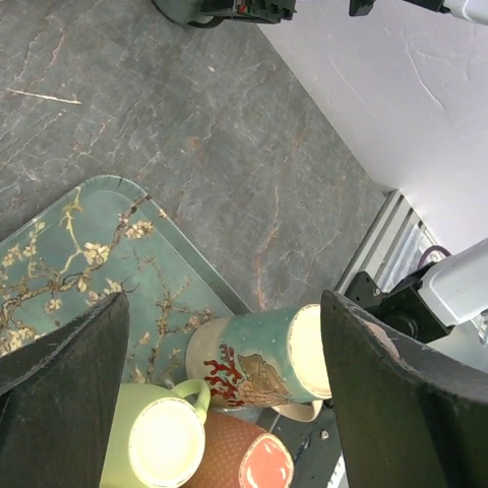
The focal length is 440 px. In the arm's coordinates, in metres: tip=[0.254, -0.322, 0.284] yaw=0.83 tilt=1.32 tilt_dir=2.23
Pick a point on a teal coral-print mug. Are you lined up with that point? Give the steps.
Teal coral-print mug: at (267, 357)
Where the gripper would land, going straight down: (45, 374)
Gap right in the image: about 0.141 m
Gap up in the image: about 0.010 m
Image right, in the arm's axes = (cos(yaw), sin(yaw)) = (cos(0.83), sin(0.83)) = (0.675, 0.738)
Image up, in the arm's axes = (-sin(yaw), cos(yaw)) = (-0.738, 0.675)
Move = gap right * image right + gap up * image up = 0.141 * (0.675, 0.738) + 0.010 * (-0.738, 0.675) = (0.088, 0.111) m
Target = tip + move = (0.254, -0.322) + (0.088, 0.111) = (0.342, -0.211) m
Distance to move = sqrt(0.088^2 + 0.111^2) = 0.142 m
Lined up (within 0.02 m)? 0.142 >= 0.02, so no
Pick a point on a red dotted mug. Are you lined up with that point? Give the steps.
Red dotted mug: at (247, 458)
Where the gripper would land, going straight down: (45, 374)
Gap right in the image: about 0.128 m
Gap up in the image: about -0.062 m
Image right, in the arm's axes = (cos(yaw), sin(yaw)) = (cos(0.83), sin(0.83)) = (0.675, 0.738)
Image up, in the arm's axes = (-sin(yaw), cos(yaw)) = (-0.738, 0.675)
Move = gap right * image right + gap up * image up = 0.128 * (0.675, 0.738) + (-0.062) * (-0.738, 0.675) = (0.132, 0.053) m
Target = tip + move = (0.254, -0.322) + (0.132, 0.053) = (0.386, -0.269) m
Distance to move = sqrt(0.132^2 + 0.053^2) = 0.142 m
Lined up (within 0.02 m)? 0.142 >= 0.02, so no
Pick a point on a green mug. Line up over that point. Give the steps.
Green mug: at (161, 438)
Where the gripper would land, going straight down: (45, 374)
Gap right in the image: about 0.058 m
Gap up in the image: about -0.047 m
Image right, in the arm's axes = (cos(yaw), sin(yaw)) = (cos(0.83), sin(0.83)) = (0.675, 0.738)
Image up, in the arm's axes = (-sin(yaw), cos(yaw)) = (-0.738, 0.675)
Move = gap right * image right + gap up * image up = 0.058 * (0.675, 0.738) + (-0.047) * (-0.738, 0.675) = (0.074, 0.011) m
Target = tip + move = (0.254, -0.322) + (0.074, 0.011) = (0.328, -0.311) m
Distance to move = sqrt(0.074^2 + 0.011^2) = 0.075 m
Already lined up (within 0.02 m)? 0.075 >= 0.02, so no
